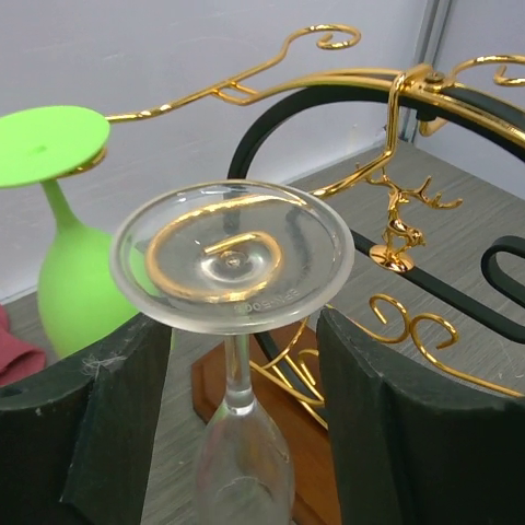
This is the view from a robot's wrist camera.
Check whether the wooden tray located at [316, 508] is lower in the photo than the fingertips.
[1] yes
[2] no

[1] yes

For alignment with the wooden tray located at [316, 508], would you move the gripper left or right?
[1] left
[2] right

[2] right

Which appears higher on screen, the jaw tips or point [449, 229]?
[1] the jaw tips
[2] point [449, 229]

[2] point [449, 229]

